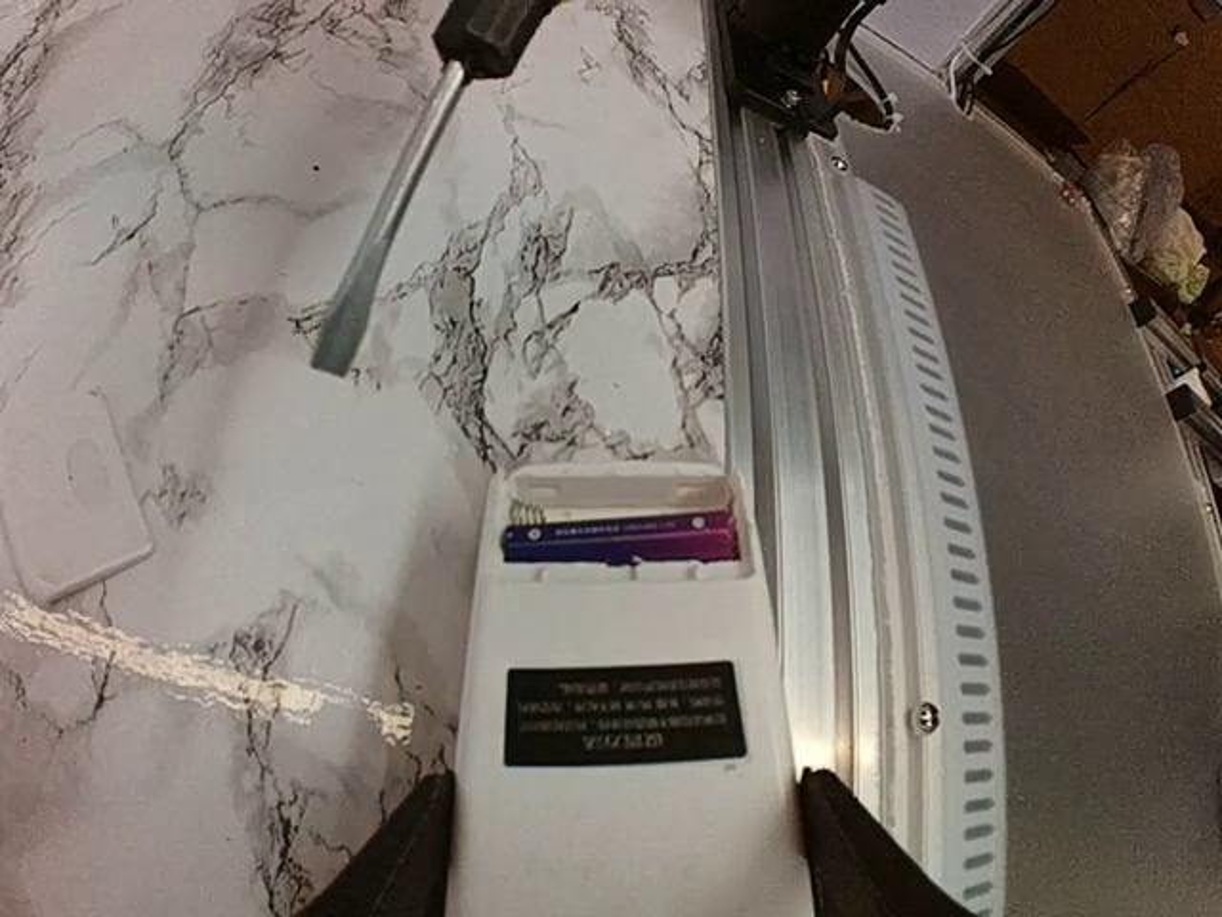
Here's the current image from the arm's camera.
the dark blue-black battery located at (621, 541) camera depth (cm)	12
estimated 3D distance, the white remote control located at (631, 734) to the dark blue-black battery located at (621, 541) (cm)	4
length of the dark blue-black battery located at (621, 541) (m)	0.04
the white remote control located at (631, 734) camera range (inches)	4
